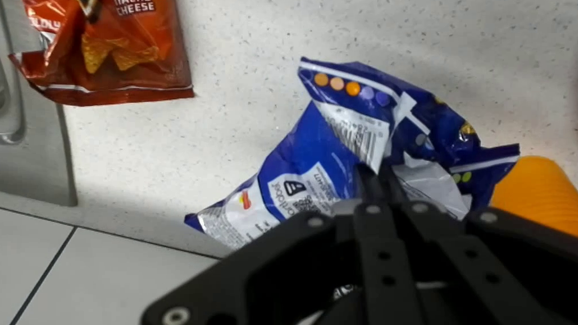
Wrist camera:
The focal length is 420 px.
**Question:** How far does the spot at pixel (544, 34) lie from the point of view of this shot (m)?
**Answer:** ~0.265 m

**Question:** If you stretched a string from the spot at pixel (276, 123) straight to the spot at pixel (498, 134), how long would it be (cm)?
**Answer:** ~17.7 cm

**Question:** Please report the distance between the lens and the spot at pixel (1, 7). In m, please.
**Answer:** ~0.306 m

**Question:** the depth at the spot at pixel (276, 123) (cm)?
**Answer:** ~34.6 cm

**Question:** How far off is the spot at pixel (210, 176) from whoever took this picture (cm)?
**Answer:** ~40.2 cm

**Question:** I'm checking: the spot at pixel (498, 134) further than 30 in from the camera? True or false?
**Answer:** False

